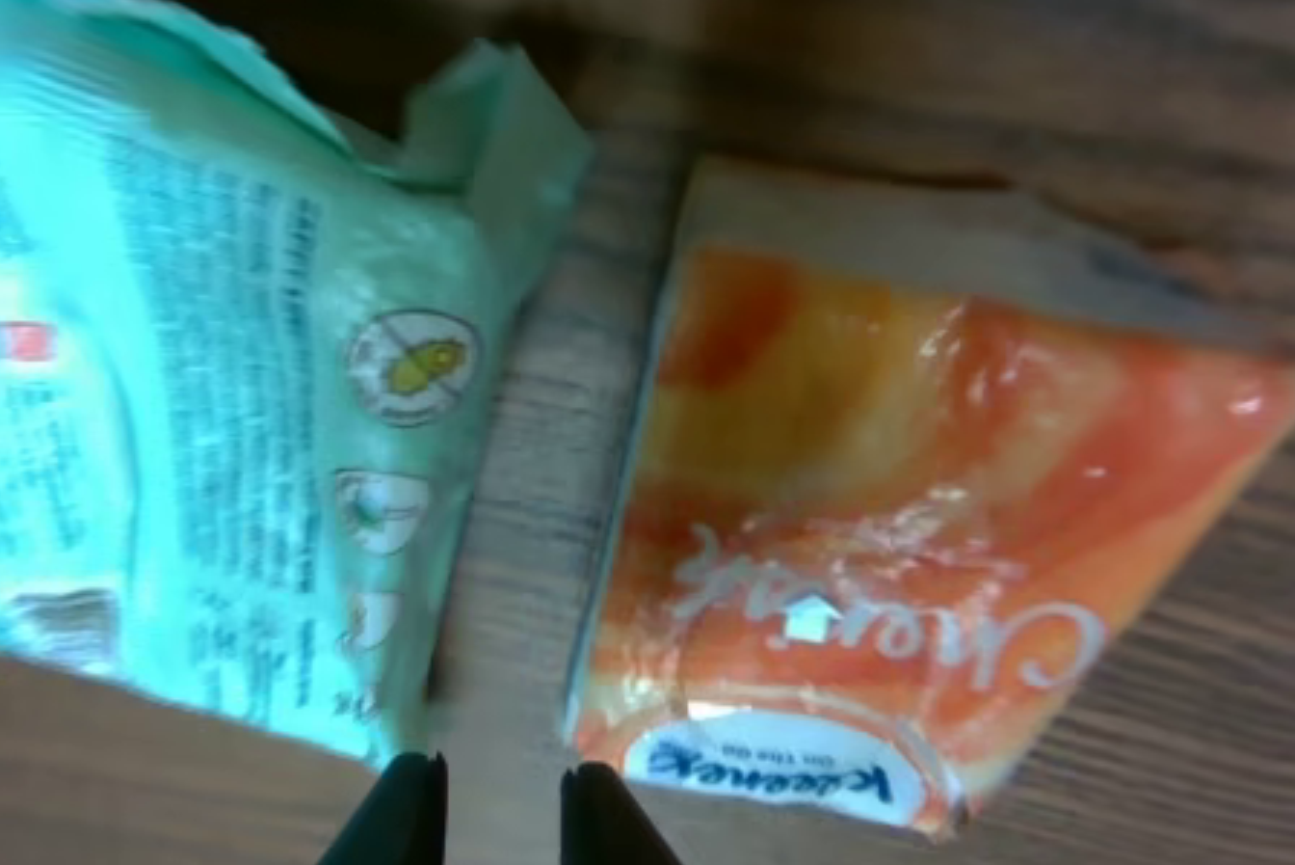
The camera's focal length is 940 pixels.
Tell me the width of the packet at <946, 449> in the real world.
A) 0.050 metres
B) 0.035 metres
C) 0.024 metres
A
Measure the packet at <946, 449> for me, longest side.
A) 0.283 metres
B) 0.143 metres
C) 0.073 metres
C
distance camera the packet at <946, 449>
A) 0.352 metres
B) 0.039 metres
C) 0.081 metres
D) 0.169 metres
C
